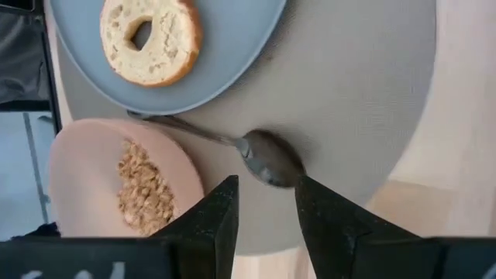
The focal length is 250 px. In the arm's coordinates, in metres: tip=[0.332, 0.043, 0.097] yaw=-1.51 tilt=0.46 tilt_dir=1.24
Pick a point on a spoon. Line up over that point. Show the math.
Spoon: pixel (271, 158)
Where the gripper would land: (311, 144)
Error right in the picture ≈ -0.026 m
Error up in the picture ≈ -0.010 m
Picture right, in the arm's axes = (cos(yaw), sin(yaw)) = (cos(-1.51), sin(-1.51)) = (0.061, -0.998)
Picture up, in the arm's axes = (-sin(yaw), cos(yaw)) = (0.998, 0.061)
Move = error right × picture right + error up × picture up = -0.026 × (0.061, -0.998) + (-0.010) × (0.998, 0.061) = (-0.012, 0.025) m
Target = tip + move = (0.332, 0.043) + (-0.012, 0.025) = (0.320, 0.068) m
Distance to move = √((-0.012)² + 0.025²) = 0.028 m
Lined up to begin with (within 0.02 m)? 0.028 ≥ 0.02, so no
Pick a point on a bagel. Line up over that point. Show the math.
Bagel: pixel (153, 66)
Where the gripper would land: (311, 144)
Error right in the picture ≈ -0.129 m
Error up in the picture ≈ 0.061 m
Picture right, in the arm's axes = (cos(yaw), sin(yaw)) = (cos(-1.51), sin(-1.51)) = (0.061, -0.998)
Picture up, in the arm's axes = (-sin(yaw), cos(yaw)) = (0.998, 0.061)
Move = error right × picture right + error up × picture up = -0.129 × (0.061, -0.998) + 0.061 × (0.998, 0.061) = (0.053, 0.132) m
Target = tip + move = (0.332, 0.043) + (0.053, 0.132) = (0.385, 0.175) m
Distance to move = √(0.053² + 0.132²) = 0.142 m
Lined up to begin with (within 0.02 m)? 0.142 ≥ 0.02, so no
